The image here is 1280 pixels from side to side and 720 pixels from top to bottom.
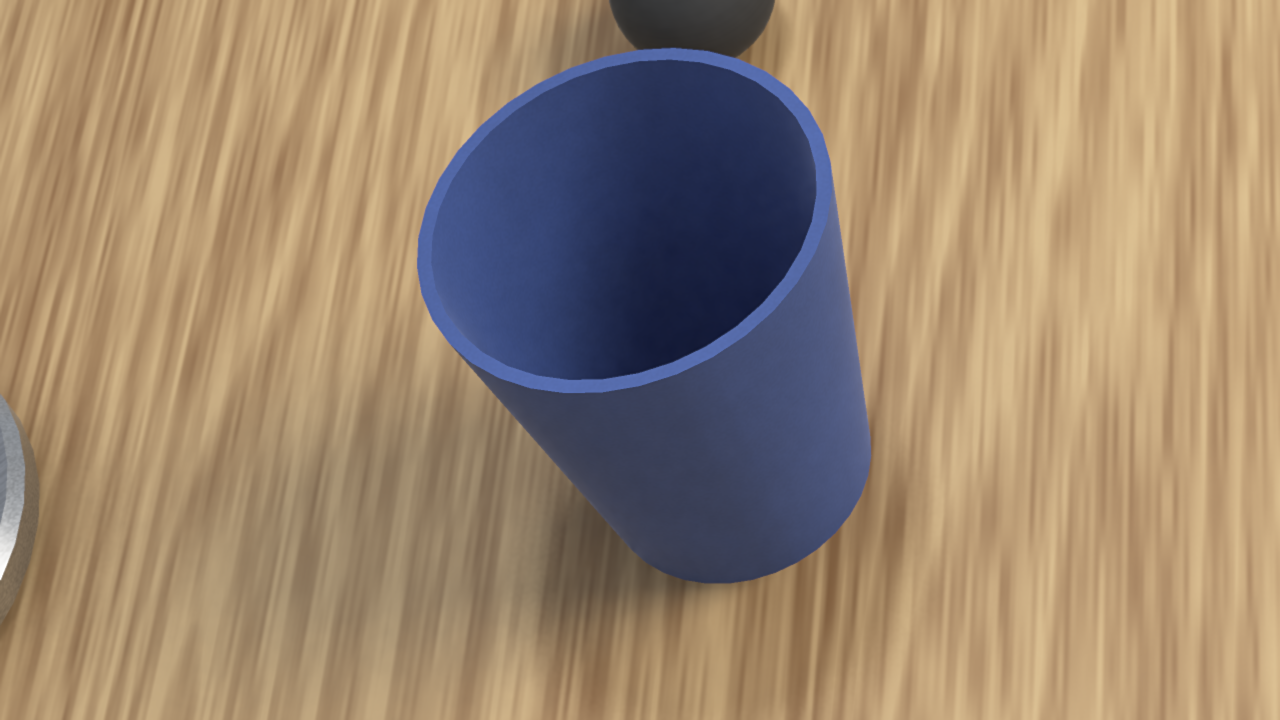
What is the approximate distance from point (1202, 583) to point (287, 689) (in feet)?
0.648

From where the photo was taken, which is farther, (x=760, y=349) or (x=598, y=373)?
(x=598, y=373)

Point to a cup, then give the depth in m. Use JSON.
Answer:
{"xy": [645, 273], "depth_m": 0.688}

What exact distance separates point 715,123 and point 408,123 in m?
0.147

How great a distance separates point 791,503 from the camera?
65.6 cm

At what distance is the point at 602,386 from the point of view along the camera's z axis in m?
0.602

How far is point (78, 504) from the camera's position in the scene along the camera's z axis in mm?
742

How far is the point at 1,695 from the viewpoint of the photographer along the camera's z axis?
71.6cm

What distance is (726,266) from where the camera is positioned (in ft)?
2.254

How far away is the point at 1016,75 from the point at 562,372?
0.446 feet

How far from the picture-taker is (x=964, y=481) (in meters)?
0.677

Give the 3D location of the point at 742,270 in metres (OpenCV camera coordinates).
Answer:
(0.022, -0.019, 0.686)

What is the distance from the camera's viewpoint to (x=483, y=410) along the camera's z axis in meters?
0.724

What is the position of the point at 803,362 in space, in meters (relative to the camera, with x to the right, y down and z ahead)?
(0.032, 0.000, 0.623)

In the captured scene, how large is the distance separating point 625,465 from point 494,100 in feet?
0.571

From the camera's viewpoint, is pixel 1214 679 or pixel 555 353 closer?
pixel 1214 679

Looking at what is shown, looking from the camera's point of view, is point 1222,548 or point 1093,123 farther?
point 1093,123

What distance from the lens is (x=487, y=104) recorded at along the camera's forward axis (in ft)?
2.556
